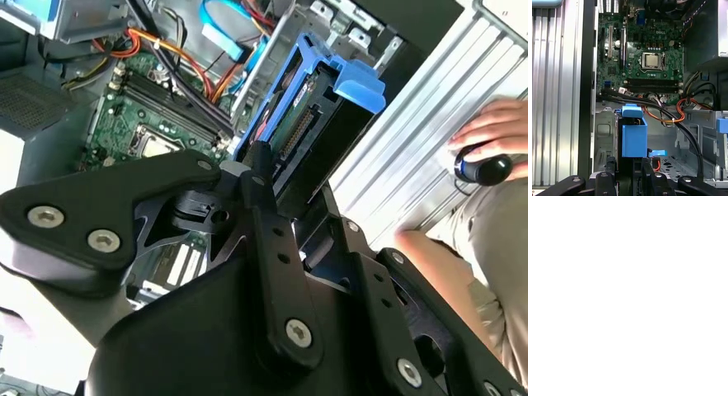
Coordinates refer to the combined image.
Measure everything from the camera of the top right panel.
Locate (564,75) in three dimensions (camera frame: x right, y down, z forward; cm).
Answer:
(-18.2, -6.2, 43.9)

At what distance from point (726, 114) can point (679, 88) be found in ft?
0.479

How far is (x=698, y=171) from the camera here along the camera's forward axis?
12.84 inches

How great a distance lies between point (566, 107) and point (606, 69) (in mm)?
151

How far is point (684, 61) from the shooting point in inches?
18.48

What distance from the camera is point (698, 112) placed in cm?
36.6

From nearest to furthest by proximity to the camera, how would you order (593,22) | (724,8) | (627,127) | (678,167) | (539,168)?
(627,127) < (593,22) < (724,8) < (678,167) < (539,168)

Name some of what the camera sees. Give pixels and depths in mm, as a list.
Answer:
- motherboard [651,61]: 445 mm

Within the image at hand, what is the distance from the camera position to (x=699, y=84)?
0.471 meters

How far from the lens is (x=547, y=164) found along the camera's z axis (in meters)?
0.424

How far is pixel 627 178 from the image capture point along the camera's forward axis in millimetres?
132

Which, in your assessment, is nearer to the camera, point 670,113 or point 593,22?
point 593,22

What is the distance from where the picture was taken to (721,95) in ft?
1.500

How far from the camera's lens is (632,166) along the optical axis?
131mm

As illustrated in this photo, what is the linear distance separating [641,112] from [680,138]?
0.314 m

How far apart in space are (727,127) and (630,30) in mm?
332

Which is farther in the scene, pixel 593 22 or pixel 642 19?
pixel 642 19

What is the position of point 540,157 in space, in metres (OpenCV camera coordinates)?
(-0.247, 0.165, 0.422)
